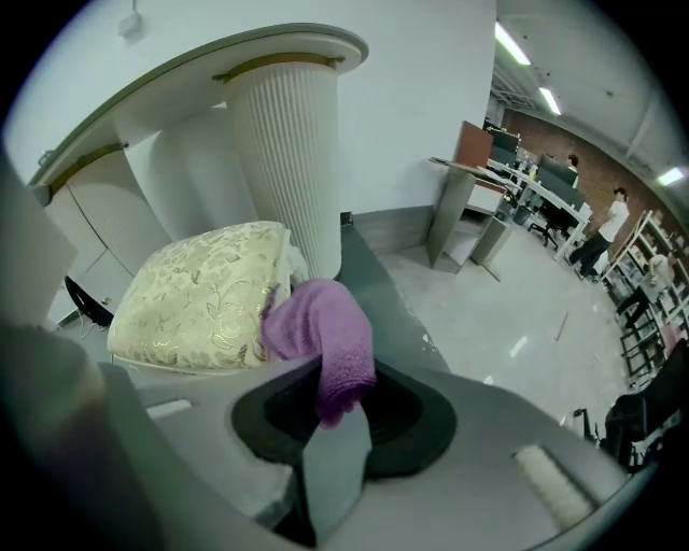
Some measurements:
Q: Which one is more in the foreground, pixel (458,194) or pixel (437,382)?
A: pixel (437,382)
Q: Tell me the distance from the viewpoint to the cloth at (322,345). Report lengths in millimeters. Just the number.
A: 100
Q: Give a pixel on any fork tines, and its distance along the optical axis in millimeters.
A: no fork tines in this image
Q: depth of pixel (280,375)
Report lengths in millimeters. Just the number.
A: 72
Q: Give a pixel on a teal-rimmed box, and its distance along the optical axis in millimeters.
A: not visible
